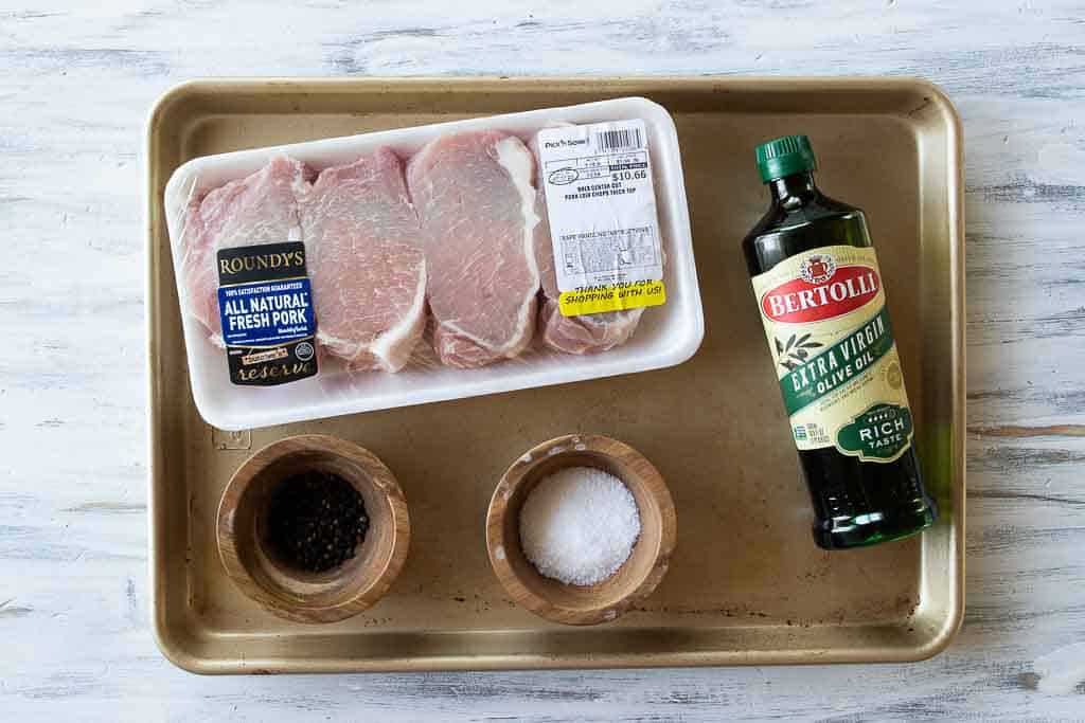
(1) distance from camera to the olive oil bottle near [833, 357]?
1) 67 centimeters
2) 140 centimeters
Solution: 1
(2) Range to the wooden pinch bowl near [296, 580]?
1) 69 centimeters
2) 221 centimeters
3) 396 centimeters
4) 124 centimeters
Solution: 1
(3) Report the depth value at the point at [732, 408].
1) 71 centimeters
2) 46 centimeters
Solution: 1
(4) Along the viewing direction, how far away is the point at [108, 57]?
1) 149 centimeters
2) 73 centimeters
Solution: 2
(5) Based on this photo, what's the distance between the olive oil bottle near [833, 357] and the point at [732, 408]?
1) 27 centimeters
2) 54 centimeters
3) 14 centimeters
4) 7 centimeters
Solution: 4
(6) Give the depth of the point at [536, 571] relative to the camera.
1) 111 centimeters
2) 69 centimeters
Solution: 2
